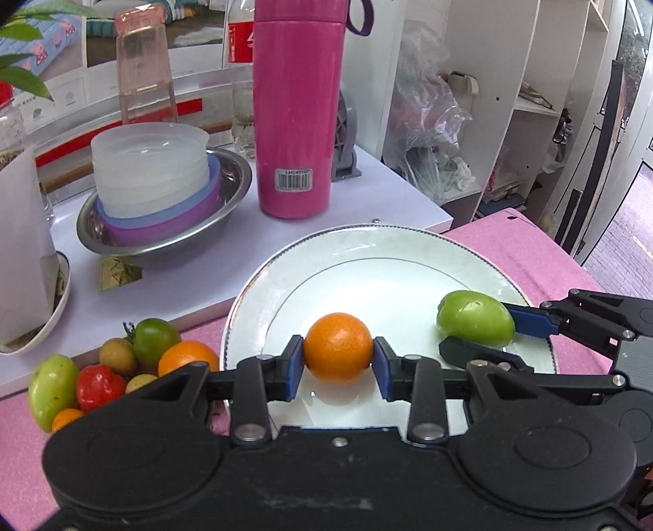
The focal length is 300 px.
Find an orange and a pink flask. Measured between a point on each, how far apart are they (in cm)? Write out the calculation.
Orange: at (338, 349), depth ≈ 13.2 cm
Pink flask: at (298, 36), depth ≈ 14.9 cm
Difference in the image plane ≈ 18.4 cm
Depth difference = 14.9 - 13.2 = 1.7 cm
Total distance = √(difference in the image plane² + depth difference²) = √(18.4² + 1.7²) = 18.5 cm
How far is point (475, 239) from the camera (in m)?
0.285
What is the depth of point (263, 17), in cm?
14.1
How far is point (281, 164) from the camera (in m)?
0.214
